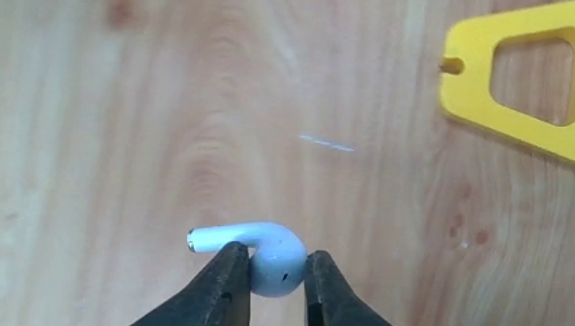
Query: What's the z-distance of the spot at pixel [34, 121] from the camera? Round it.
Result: 10 in.
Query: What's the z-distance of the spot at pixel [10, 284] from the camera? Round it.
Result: 10 in.
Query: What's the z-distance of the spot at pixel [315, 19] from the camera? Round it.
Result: 9 in.
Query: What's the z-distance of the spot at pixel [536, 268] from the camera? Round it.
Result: 9 in.
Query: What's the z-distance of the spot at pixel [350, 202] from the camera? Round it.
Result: 9 in.
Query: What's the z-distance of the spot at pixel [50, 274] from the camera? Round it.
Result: 10 in.
